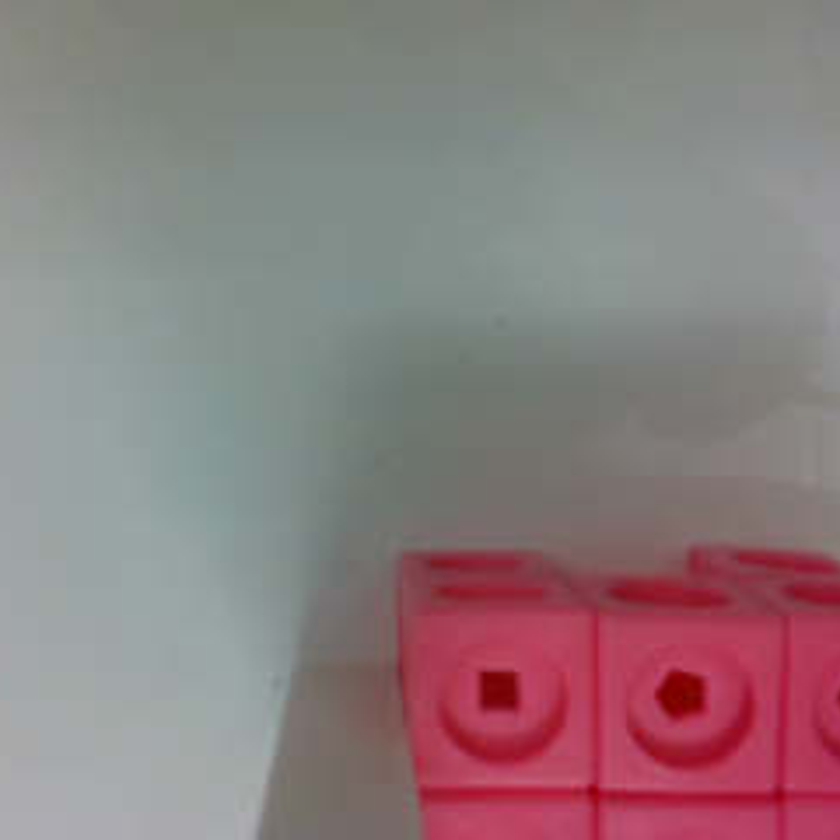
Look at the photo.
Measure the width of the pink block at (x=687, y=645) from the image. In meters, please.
0.019
